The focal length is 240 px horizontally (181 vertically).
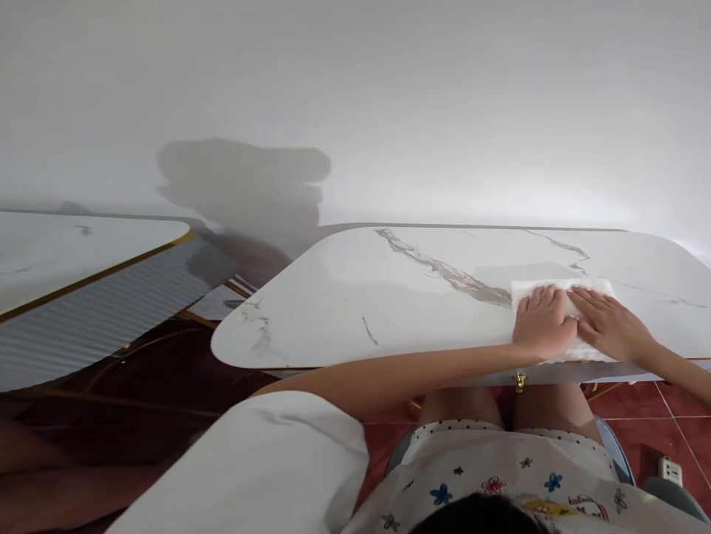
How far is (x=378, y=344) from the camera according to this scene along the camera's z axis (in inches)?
14.12

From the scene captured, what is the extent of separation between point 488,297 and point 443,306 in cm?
7.5

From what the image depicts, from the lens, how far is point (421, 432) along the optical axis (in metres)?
0.463

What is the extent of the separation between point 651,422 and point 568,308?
1115 mm

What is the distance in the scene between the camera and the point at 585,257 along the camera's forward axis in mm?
351

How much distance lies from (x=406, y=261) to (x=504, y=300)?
0.750 feet

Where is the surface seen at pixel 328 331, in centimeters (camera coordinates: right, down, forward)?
(-3.3, 11.7, 40.9)

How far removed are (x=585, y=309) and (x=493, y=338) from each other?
141mm

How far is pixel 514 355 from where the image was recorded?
207mm

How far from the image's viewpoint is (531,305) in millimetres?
275

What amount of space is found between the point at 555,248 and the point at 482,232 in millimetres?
185

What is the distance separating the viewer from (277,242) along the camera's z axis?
989 millimetres

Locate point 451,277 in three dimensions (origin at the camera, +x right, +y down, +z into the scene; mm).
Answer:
(144, 25, 425)

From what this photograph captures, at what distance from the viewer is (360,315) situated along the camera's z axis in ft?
1.360

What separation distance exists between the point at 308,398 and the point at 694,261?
2.320 feet

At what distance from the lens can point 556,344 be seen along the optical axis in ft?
0.659

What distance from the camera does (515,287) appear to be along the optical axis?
1.040 feet

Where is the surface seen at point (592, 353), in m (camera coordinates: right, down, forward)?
(0.253, 0.148, 0.199)
